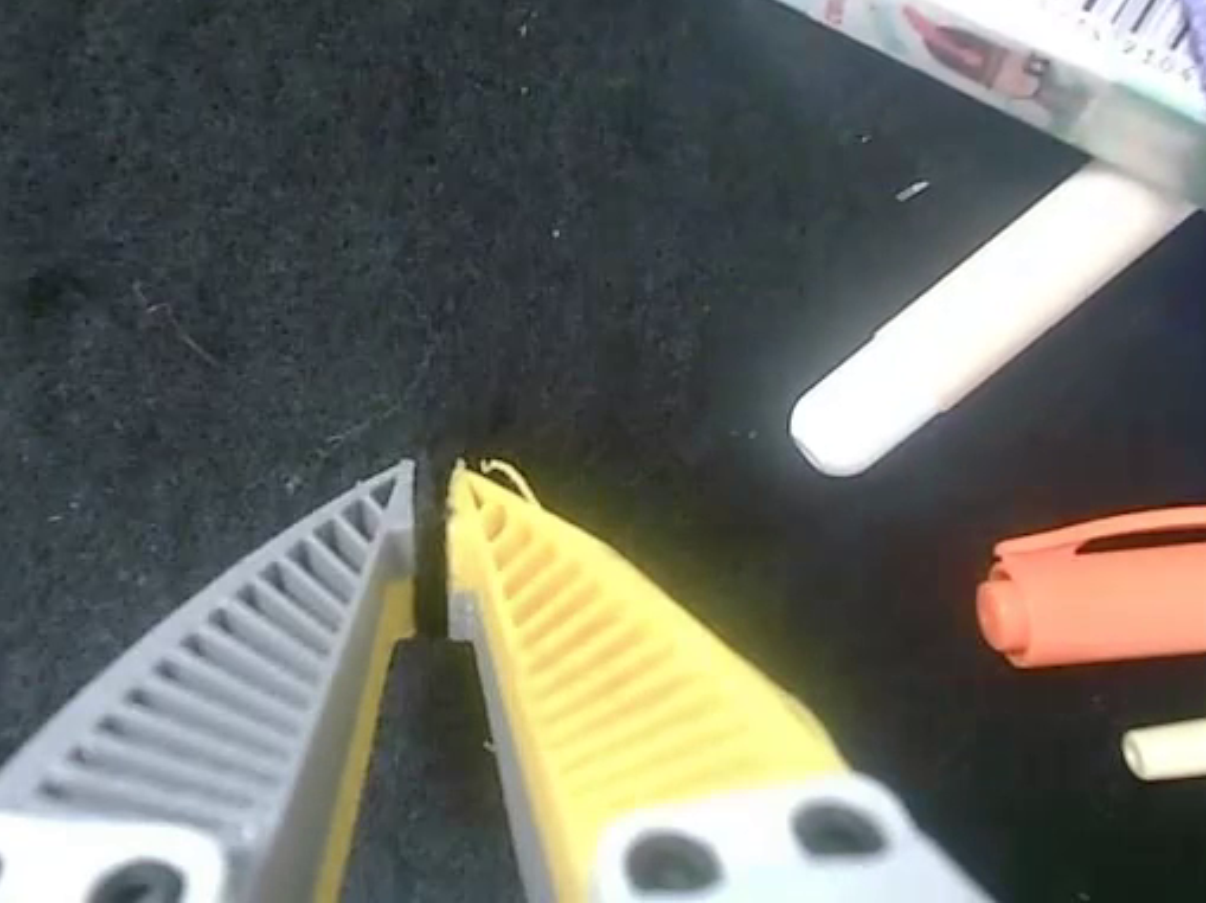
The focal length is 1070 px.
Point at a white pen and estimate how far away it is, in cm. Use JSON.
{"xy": [989, 323], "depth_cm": 14.2}
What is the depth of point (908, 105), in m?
0.151
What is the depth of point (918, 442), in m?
0.145
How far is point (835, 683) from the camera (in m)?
0.144
